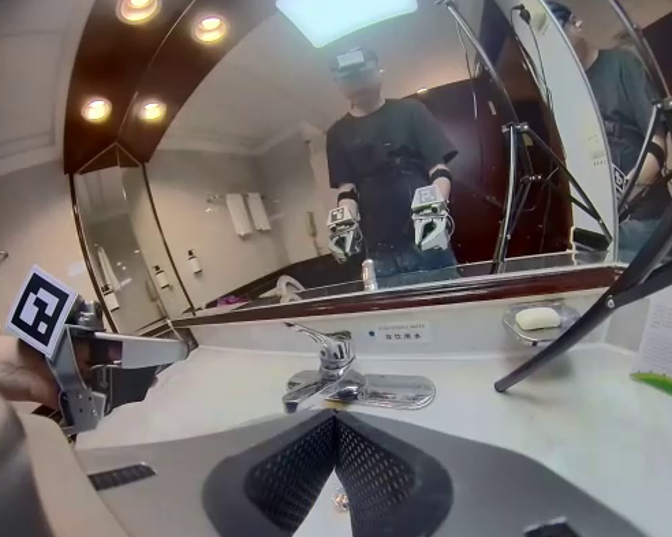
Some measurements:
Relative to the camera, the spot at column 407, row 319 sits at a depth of 12.8 inches.
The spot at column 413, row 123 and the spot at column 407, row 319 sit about 31.0 inches from each other.
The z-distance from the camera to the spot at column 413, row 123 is 28.5 inches.
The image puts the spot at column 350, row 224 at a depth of 27.9 inches.
